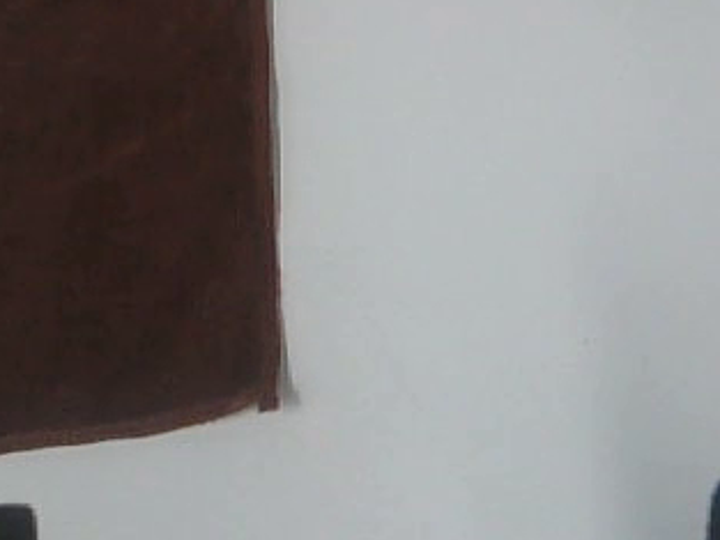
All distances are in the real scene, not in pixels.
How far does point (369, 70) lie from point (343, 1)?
0.024 metres

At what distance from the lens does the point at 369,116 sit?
31.7 centimetres

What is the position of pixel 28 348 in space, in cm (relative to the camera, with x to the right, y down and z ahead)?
(-9.3, 2.2, 32.5)

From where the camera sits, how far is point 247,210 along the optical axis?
12.52 inches

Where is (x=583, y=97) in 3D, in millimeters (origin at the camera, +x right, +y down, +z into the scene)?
(58, -45, 301)

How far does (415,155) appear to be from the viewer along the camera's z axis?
0.310 meters

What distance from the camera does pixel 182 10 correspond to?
343 mm

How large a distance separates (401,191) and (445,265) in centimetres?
2.5

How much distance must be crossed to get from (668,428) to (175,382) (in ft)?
0.420

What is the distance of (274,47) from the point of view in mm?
332

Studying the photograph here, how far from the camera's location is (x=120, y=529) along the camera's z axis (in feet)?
0.994

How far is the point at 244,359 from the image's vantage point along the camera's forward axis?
30.6 centimetres

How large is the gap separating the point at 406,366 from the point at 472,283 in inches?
1.07

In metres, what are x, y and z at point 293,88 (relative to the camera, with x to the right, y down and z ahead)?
(-0.019, -0.052, 0.326)

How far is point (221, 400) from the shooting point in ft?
0.999

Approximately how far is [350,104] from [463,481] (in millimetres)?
109

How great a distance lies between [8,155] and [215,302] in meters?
0.085

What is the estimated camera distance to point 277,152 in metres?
0.322
